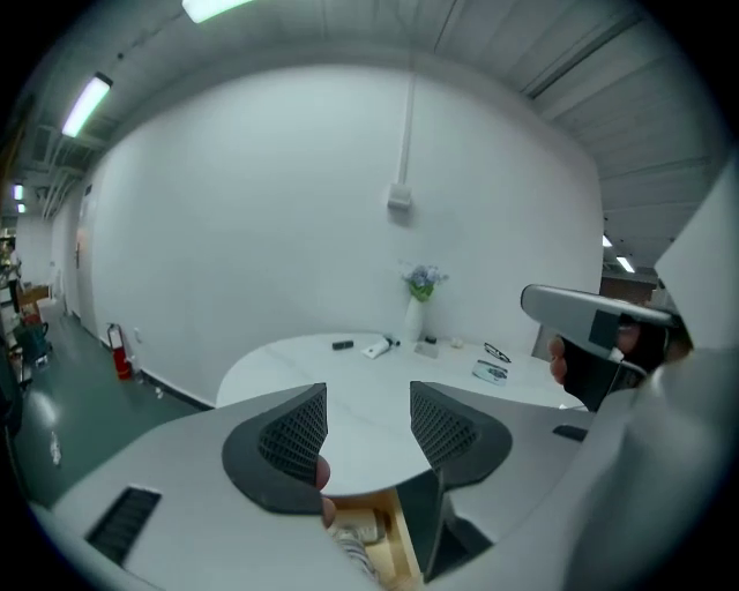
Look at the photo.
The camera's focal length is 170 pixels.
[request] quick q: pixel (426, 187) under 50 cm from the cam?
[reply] No
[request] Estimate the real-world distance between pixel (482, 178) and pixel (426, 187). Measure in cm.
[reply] Approx. 31.9 cm
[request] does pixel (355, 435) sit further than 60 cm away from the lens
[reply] No
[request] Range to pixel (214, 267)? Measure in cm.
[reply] Approx. 66.0 cm
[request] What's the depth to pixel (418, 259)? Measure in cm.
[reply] Approx. 71.8 cm
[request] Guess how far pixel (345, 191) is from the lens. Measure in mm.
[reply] Approx. 654 mm
